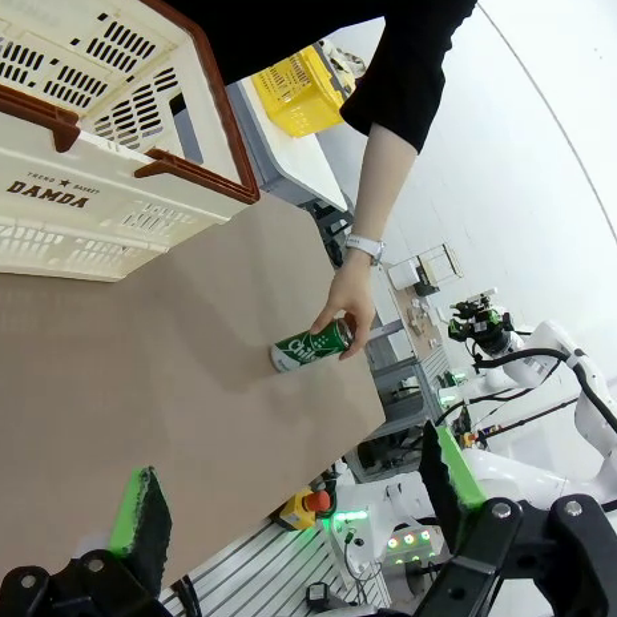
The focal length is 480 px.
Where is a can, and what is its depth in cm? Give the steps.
Location: (305, 347)
Endpoints: (271, 360), (350, 331)
Span in the image = √((350 - 271)² + (360 - 331)²) = 84 px
Real span ≈ 14.0 cm
Depth = focal length · real span / span in the image = 480 · 14.0 / 84 = 80.0 cm
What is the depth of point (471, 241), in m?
4.191
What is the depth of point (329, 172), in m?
1.721
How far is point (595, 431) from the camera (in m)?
0.841
